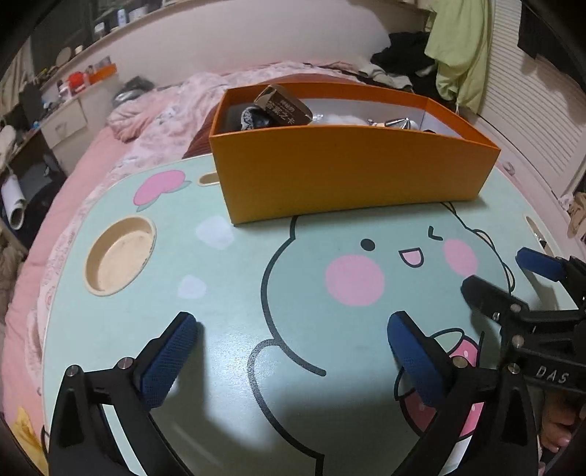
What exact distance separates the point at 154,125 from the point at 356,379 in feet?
2.23

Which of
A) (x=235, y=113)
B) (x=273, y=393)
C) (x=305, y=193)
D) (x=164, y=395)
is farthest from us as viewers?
(x=235, y=113)

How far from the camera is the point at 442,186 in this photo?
15.2 cm

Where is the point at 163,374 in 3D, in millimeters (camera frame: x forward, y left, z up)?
(67, 50, -48)

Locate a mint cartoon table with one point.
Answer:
[226,292]

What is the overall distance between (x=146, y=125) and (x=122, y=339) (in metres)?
0.79

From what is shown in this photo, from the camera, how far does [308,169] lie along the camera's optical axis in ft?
0.41

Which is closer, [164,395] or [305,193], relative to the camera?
[164,395]

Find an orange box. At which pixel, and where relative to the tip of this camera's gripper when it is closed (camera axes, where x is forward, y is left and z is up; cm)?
[347, 175], offset (0.3, -3.4, 8.1)

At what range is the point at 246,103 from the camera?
18.4 cm

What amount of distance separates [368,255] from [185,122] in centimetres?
59.1

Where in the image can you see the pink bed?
(91, 153)

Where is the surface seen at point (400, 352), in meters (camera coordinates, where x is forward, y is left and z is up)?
(0.087, -0.049, -0.047)

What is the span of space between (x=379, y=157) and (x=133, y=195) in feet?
0.72

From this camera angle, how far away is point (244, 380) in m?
0.09

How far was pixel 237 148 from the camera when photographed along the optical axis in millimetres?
108

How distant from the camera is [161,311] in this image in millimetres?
114

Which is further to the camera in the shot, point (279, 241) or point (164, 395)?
point (279, 241)

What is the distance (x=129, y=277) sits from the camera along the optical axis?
0.13 metres

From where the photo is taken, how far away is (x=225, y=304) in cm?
11.8
